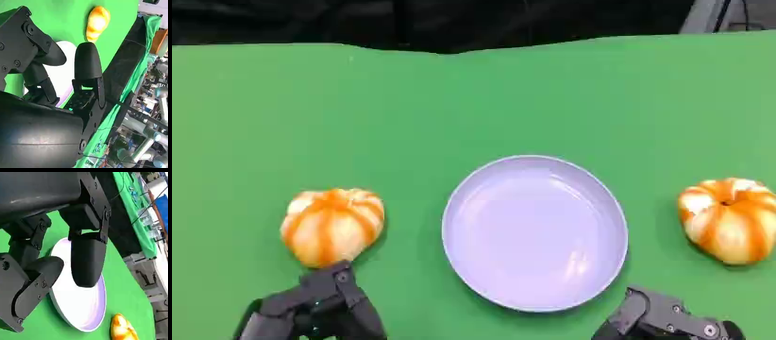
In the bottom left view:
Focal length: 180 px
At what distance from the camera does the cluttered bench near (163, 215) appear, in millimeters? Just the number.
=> 1112
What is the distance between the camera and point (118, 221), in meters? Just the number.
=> 1.135
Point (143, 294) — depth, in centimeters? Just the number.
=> 87.3
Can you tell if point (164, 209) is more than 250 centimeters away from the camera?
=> No
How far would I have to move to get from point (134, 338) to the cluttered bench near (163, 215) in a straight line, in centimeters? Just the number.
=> 88.5
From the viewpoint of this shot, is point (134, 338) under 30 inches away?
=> Yes
